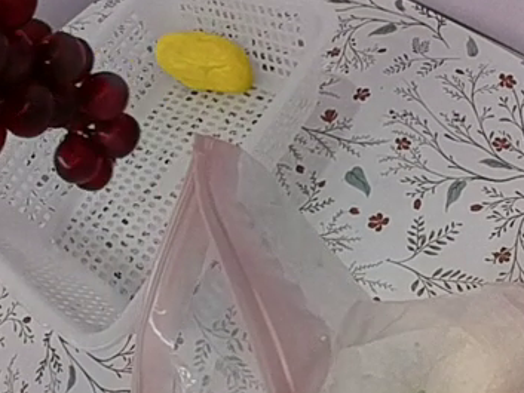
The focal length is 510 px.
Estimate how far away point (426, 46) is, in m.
0.504
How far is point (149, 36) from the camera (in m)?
0.551
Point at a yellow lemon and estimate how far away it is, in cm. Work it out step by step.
Pixel: (202, 60)
Edge pixels: (201, 90), (207, 32)
Apparent size = √((207 - 201)² + (90 - 32)²) = 58 px
True size ≈ 6.2 cm
Distance from the camera = focal length · true size / apparent size = 510 · 6.2 / 58 = 54.5 cm
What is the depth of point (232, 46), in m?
0.503
